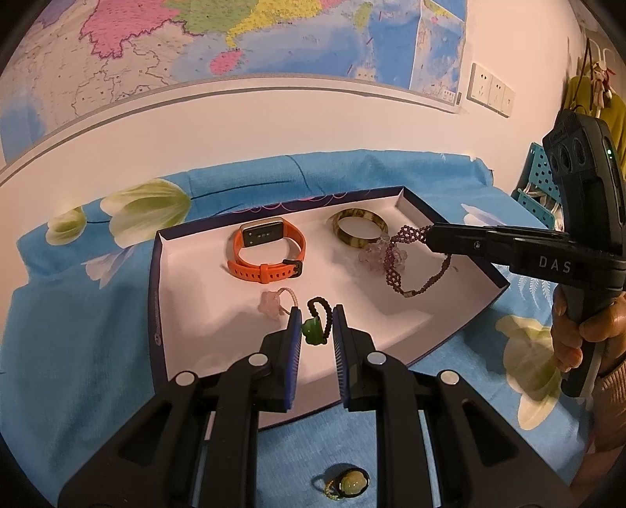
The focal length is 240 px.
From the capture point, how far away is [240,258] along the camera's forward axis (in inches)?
7.59

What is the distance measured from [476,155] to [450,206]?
0.299 metres

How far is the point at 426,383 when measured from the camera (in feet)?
0.228

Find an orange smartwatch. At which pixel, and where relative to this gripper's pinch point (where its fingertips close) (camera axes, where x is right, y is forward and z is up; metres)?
(266, 253), offset (-0.045, 0.093, 0.033)

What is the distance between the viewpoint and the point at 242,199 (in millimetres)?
287

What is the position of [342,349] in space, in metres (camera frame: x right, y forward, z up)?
(0.011, 0.086, -0.037)

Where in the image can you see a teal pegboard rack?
(535, 195)

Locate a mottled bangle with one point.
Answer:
[359, 231]

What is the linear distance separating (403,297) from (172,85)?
325 mm

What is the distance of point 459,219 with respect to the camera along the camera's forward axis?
31.0 centimetres

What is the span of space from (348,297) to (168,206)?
0.766 feet

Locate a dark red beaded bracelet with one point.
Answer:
(406,265)

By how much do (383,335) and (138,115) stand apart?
335 millimetres

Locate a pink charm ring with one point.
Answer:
[273, 305]

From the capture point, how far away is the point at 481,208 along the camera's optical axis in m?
0.351

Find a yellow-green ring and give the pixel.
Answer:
(345,484)

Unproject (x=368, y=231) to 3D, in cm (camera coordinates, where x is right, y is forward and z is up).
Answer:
(6.0, 26.5, 2.3)

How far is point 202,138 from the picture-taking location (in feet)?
0.798

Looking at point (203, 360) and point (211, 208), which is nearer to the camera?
point (203, 360)

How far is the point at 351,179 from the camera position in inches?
13.37

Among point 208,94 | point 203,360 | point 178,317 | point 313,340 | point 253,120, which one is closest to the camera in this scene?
point 313,340

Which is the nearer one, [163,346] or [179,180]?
[163,346]

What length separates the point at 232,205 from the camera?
0.286 metres
